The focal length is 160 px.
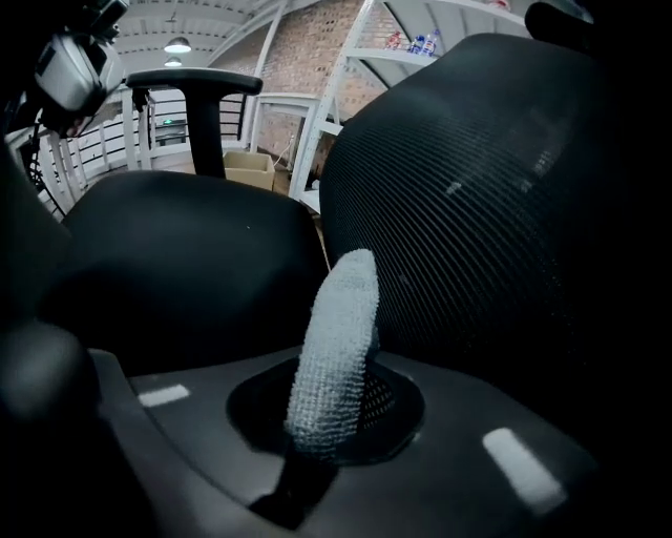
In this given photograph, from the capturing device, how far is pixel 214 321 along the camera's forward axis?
115mm

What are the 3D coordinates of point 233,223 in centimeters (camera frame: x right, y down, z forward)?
(-12.8, -5.4, 18.0)

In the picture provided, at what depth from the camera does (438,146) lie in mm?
86

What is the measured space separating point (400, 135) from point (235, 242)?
203 millimetres

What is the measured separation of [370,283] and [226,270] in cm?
13.8

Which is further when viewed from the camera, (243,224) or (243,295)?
(243,224)

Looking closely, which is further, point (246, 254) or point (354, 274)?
point (246, 254)

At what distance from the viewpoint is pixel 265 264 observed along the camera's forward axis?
0.169 m

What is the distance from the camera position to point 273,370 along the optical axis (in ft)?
0.212

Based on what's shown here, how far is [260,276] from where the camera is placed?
0.157m

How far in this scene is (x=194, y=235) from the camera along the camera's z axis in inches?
5.60

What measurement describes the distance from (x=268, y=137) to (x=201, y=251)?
101.98 inches

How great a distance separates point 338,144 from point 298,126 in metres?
1.947

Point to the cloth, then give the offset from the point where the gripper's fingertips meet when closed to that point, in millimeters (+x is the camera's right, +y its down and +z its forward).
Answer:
(337,346), offset (9, -15, -38)

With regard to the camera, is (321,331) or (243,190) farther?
(243,190)

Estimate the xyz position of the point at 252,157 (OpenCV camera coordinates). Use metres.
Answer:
(-0.585, -0.778, 0.938)

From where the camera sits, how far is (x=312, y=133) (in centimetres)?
72.2

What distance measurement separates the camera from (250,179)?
27.87 inches
